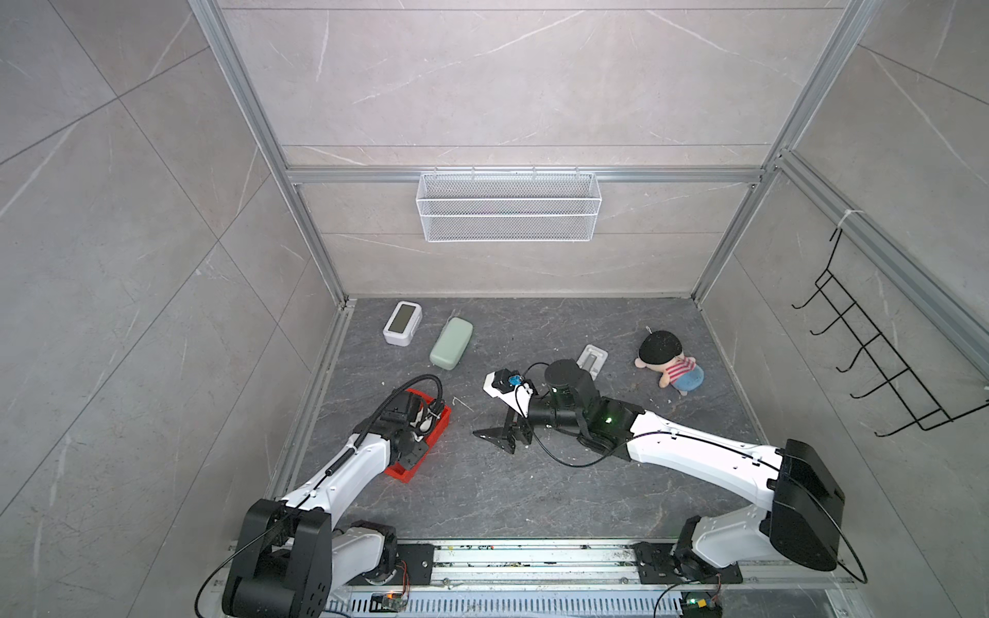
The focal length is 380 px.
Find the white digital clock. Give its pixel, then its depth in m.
(405, 320), 1.116 m
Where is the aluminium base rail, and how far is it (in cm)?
(388, 578), 72.3 cm
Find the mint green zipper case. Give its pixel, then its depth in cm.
(447, 353), 104.7 cm
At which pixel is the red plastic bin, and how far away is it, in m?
(395, 471), 0.811 m
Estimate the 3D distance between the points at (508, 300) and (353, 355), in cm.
50.3
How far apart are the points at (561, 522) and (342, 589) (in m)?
0.448
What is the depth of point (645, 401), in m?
1.001
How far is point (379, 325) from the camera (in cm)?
115.6
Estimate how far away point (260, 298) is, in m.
0.867
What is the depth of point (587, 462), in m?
0.892
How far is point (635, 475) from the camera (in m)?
0.870
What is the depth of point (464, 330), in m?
1.117
